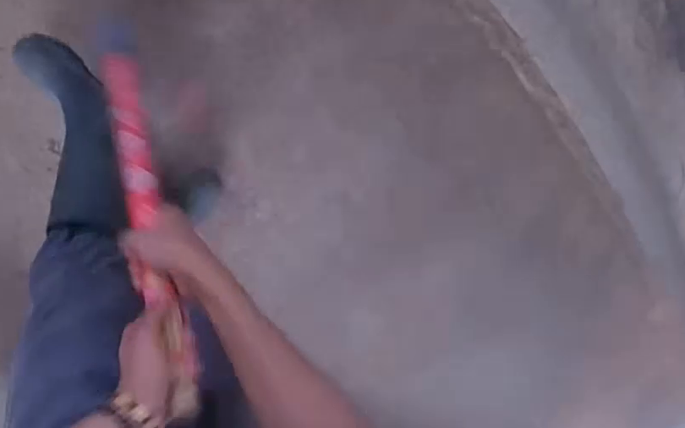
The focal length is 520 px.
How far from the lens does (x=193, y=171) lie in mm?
1082

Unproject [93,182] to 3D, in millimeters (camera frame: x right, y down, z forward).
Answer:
(-358, -42, 691)

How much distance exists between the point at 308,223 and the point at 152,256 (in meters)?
0.746

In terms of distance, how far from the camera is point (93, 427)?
14.14 inches

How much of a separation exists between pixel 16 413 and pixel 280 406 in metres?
0.290

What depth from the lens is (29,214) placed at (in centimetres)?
95.2

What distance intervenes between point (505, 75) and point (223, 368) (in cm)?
103.5

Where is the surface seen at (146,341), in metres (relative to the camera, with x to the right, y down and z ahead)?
(-0.164, 0.115, 0.425)

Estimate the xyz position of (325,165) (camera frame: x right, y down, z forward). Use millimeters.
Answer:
(-39, -109, 1172)

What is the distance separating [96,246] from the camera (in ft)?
2.072

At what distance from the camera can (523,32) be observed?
1.207 metres

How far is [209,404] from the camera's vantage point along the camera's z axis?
1.587 feet

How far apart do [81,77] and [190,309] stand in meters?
0.520

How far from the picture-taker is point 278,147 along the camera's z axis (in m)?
1.118

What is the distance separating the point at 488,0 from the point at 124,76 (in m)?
0.882

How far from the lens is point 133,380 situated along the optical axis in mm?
397

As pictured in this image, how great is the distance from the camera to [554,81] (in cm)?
129.8
